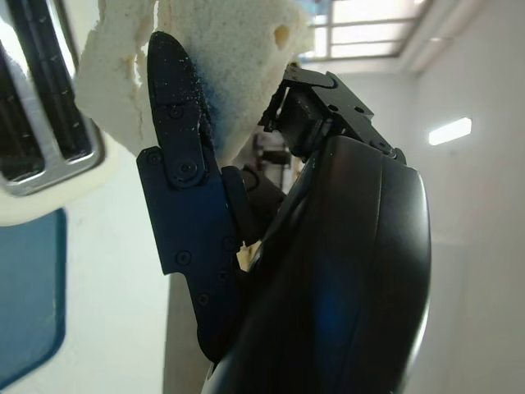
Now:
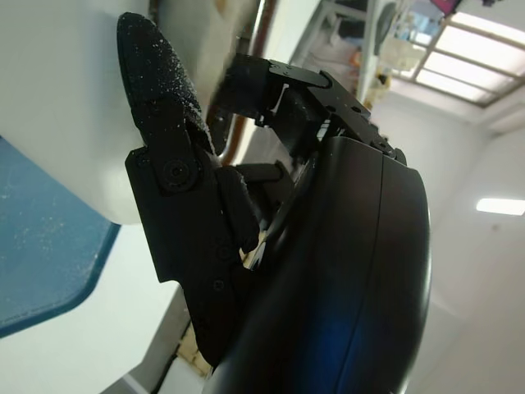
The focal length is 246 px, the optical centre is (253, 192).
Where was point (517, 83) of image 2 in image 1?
[414, 24]
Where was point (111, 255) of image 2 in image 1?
[70, 299]
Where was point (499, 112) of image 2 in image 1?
[412, 54]
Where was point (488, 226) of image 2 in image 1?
[446, 154]
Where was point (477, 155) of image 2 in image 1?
[410, 98]
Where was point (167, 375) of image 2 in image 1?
out of view
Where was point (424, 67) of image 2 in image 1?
[333, 43]
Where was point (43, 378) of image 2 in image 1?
out of view
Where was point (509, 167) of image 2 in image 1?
[441, 96]
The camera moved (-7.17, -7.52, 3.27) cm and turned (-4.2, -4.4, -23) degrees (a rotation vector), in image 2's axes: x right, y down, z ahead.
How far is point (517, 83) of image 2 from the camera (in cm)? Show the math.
Match in image 1: (414, 24)
Lens distortion: too large to triangulate
Estimated depth ~ 311.9 cm
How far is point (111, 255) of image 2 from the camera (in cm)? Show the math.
Match in image 1: (70, 299)
Lens distortion: small
With the camera's turn undone = (70, 299) rotated by (4.2, 4.4, 23) degrees = (79, 204)
Parallax in y = 204 - 255 = -51 px
Pixels from centre = 204 - 192 = 12 px
Depth = (focal length * move down - pixels from centre * move ahead) / parallax = (246 * (-7.52) - 12 * 3.27) / (-51) = (-1849.92 - 39.24) / (-51) = -1889.16 / (-51) = 37.0 cm
